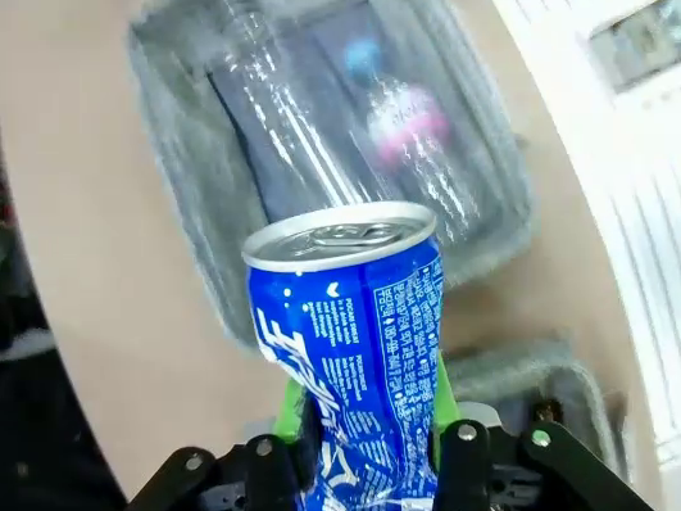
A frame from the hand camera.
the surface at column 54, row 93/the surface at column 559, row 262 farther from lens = surface at column 54, row 93
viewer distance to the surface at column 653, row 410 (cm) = 45.7
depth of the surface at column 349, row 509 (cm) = 12.3
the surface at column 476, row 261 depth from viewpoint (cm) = 28.1
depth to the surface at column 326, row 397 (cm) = 11.6
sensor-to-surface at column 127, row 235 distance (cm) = 45.5
